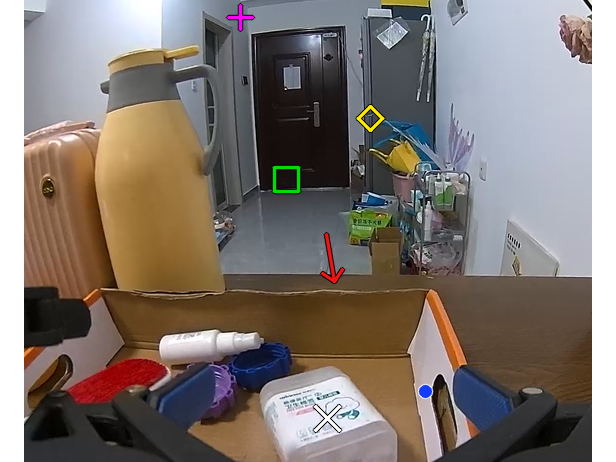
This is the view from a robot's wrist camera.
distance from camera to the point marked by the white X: 0.18 m.
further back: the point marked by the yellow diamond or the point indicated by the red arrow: The point marked by the yellow diamond.
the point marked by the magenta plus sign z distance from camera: 3.93 m.
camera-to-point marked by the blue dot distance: 0.24 m.
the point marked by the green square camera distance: 4.61 m.
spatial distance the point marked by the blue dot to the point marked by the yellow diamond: 2.72 m.
